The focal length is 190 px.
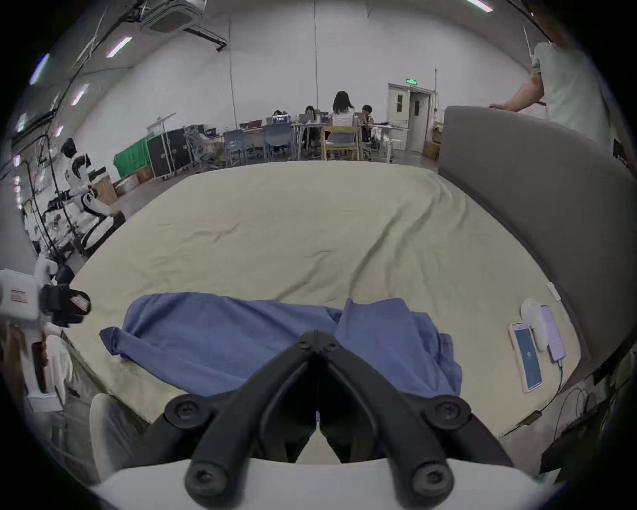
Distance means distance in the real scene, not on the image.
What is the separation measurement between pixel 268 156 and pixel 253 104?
11.003ft

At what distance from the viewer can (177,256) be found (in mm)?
448

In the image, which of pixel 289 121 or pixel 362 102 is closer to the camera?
pixel 289 121

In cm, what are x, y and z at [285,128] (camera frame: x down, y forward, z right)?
(-194.8, 247.0, -50.5)

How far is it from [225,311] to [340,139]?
2.897 meters

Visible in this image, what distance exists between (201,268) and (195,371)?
262 mm

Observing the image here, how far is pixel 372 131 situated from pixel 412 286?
4902 millimetres

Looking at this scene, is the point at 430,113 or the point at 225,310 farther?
the point at 430,113

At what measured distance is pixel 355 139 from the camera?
257.8 centimetres

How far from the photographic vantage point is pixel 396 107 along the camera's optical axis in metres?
4.225

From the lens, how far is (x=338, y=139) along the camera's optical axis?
2.499m

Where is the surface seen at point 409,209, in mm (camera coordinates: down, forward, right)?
(-164, 611, 325)

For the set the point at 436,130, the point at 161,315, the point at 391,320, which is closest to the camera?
the point at 391,320

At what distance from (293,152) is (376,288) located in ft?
10.625

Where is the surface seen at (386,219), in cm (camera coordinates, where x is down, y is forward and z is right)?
(-11.2, 55.6, 21.1)

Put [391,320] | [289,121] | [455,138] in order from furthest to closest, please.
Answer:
[289,121]
[455,138]
[391,320]

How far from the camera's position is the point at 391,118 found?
4.453 m

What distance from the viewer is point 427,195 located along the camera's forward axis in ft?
2.355

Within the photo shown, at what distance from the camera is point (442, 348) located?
21.5cm

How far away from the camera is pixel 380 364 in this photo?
205 millimetres

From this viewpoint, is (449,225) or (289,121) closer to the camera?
(449,225)

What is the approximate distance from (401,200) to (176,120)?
7865 mm

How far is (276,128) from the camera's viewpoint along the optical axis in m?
2.439
